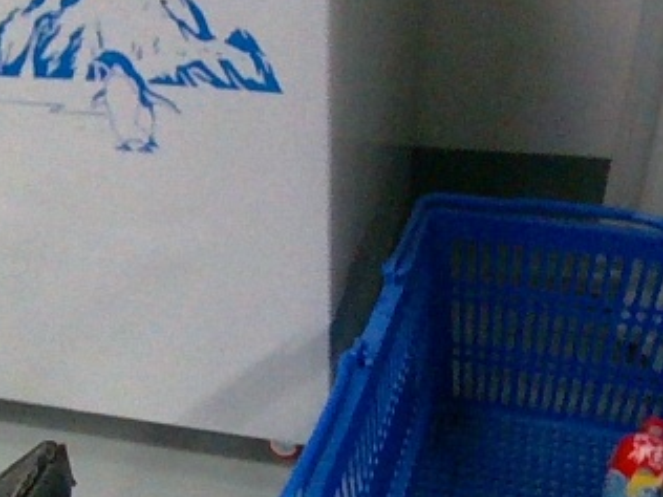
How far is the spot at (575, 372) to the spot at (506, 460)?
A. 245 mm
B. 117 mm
B.
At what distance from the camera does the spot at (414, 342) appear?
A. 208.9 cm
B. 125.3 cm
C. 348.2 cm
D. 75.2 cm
D.
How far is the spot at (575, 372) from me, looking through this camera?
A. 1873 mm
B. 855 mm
B.
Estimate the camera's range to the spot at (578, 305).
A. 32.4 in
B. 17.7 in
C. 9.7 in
A.
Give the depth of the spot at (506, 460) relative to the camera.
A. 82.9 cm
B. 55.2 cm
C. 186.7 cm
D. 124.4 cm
A.
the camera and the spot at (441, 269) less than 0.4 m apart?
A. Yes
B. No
B.
